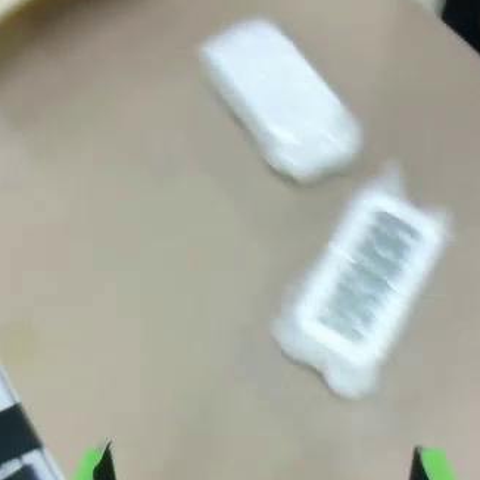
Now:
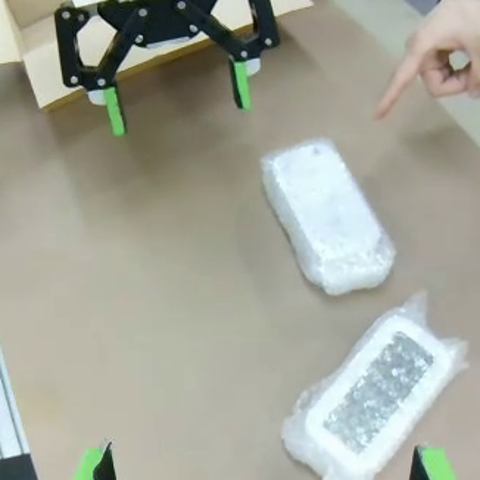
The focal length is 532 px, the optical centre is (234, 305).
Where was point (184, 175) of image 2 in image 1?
[124, 83]
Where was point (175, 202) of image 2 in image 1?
[119, 112]
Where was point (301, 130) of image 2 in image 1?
[239, 15]
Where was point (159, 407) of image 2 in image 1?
[140, 327]
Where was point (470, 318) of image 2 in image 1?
[448, 185]
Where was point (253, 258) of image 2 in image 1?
[211, 155]
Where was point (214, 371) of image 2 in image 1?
[190, 280]
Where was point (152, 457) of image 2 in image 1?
[142, 381]
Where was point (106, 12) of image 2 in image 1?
out of view
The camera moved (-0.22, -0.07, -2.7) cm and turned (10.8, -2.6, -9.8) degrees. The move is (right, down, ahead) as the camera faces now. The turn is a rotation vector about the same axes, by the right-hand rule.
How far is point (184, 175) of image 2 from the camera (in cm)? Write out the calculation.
Match in image 1: (124, 83)
Lens distortion: too large to triangulate
Estimated depth ≈ 59.7 cm
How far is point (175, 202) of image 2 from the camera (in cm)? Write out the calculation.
Match in image 1: (119, 112)
Lens distortion: too large to triangulate
Estimated depth ≈ 58.2 cm
